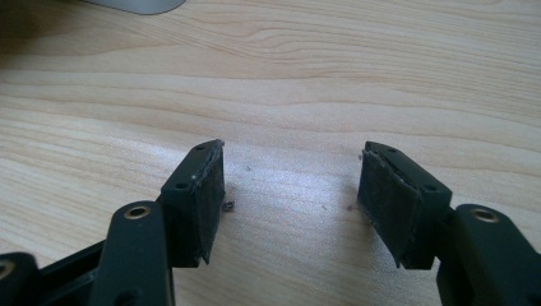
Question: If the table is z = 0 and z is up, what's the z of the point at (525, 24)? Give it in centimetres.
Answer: 0.0

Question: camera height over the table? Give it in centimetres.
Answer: 10.3

